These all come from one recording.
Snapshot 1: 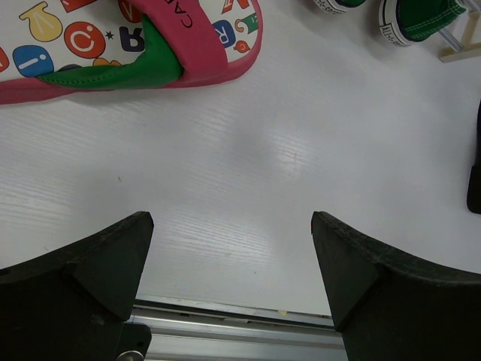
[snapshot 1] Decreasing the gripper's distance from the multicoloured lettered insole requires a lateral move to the left.
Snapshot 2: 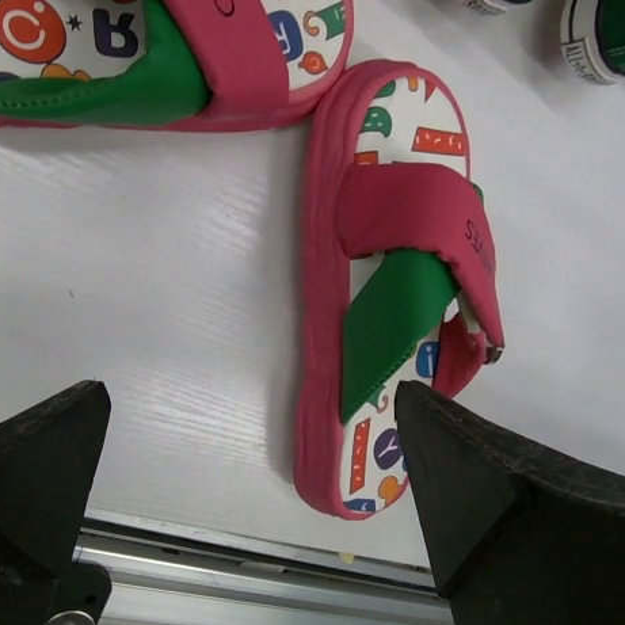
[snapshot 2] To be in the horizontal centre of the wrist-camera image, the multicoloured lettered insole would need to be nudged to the left.
